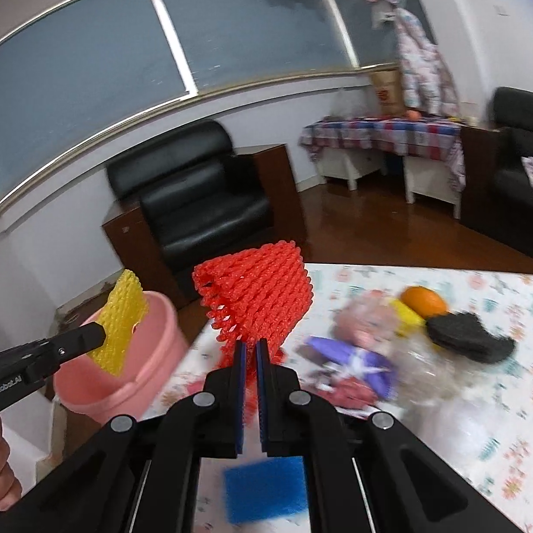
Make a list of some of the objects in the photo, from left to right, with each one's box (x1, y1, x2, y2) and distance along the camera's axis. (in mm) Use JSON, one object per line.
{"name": "pink plastic bucket", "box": [54, 291, 188, 424], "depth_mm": 450}
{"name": "black leather armchair", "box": [103, 120, 306, 307], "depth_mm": 1429}
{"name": "blue sponge", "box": [224, 457, 308, 524], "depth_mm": 158}
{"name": "plaid tablecloth", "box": [300, 119, 465, 192], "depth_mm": 952}
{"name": "purple plastic package", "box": [306, 337, 396, 400], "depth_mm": 204}
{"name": "clear plastic bag", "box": [329, 88, 374, 120], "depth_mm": 1477}
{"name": "clear plastic bag", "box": [333, 290, 401, 350], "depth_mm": 216}
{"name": "brown paper bag", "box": [370, 69, 406, 117], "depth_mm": 1214}
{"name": "clear plastic bag", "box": [390, 330, 484, 407], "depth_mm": 159}
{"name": "orange fruit", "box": [399, 286, 448, 319], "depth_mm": 236}

